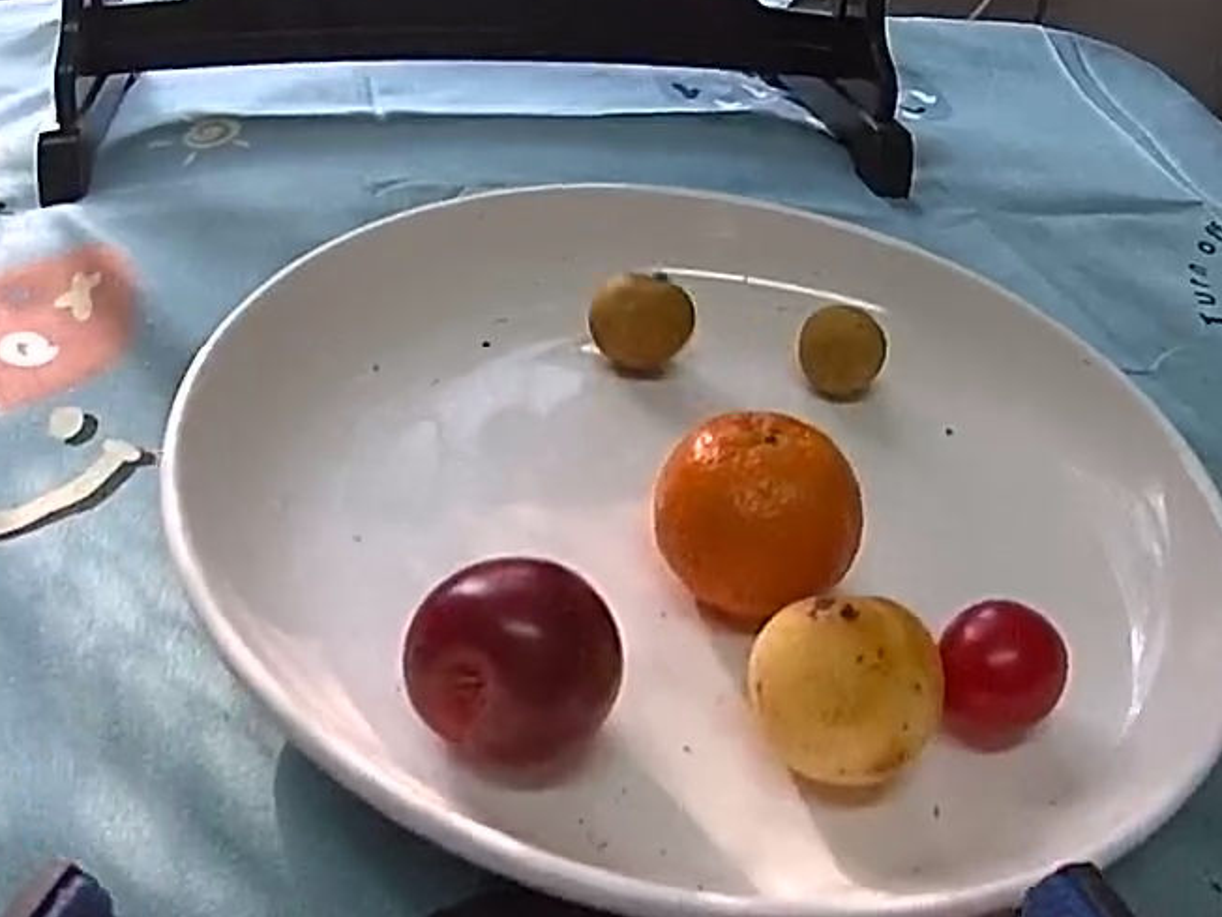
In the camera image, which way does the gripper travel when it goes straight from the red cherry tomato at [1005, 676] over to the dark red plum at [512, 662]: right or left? left
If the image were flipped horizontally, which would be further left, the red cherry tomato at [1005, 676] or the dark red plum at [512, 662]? the red cherry tomato
